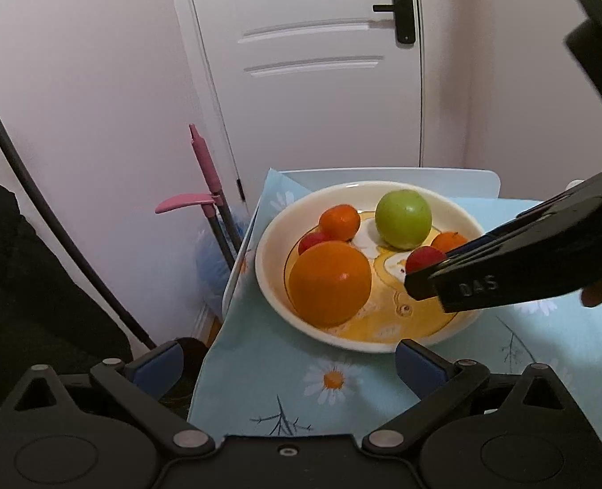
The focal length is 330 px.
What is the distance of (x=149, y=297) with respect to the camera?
848 mm

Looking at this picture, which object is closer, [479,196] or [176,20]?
[479,196]

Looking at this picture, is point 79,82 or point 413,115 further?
point 413,115

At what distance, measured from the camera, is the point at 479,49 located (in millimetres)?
843

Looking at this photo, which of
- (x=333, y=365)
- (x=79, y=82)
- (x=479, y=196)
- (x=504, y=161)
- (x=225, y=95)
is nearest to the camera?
(x=333, y=365)

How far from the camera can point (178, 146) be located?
1020mm

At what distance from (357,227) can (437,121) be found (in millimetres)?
1033

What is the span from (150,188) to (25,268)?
0.591 meters

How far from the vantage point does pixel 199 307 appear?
114.4cm

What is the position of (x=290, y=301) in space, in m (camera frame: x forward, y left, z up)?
(0.253, 0.008, -0.044)

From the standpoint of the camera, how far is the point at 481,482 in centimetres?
4.1

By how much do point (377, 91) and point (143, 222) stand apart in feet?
2.915

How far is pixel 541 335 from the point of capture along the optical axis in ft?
0.691

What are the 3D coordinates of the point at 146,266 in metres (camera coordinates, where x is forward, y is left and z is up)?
(0.845, 0.427, -0.057)

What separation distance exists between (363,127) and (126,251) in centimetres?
91.6

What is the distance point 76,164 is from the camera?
0.578 m

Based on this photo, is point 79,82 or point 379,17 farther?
point 379,17

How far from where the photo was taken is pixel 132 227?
789 mm

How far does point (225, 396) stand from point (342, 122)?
1139 mm

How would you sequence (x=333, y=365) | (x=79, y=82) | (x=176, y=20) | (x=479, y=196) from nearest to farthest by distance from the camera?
(x=333, y=365) < (x=479, y=196) < (x=79, y=82) < (x=176, y=20)

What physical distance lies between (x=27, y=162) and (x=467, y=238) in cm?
68.9

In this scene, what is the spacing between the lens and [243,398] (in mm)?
208

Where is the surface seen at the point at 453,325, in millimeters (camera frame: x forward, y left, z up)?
(201, -103, -52)
